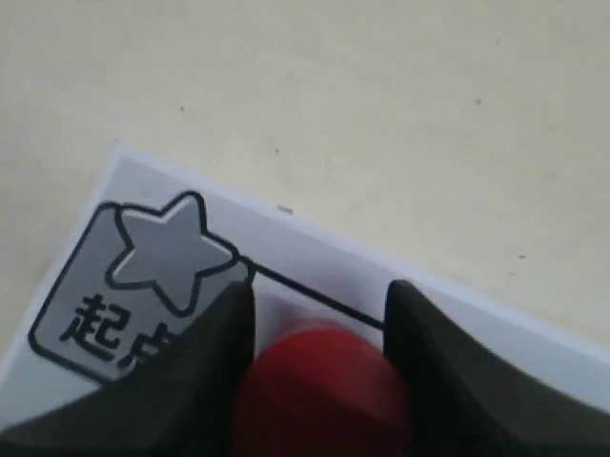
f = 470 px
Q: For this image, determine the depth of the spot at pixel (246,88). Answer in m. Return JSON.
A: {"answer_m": 0.161}
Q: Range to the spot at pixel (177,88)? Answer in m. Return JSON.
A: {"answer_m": 0.160}
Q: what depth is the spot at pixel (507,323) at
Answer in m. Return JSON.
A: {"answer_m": 0.143}
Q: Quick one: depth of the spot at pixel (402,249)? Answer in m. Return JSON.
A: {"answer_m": 0.148}
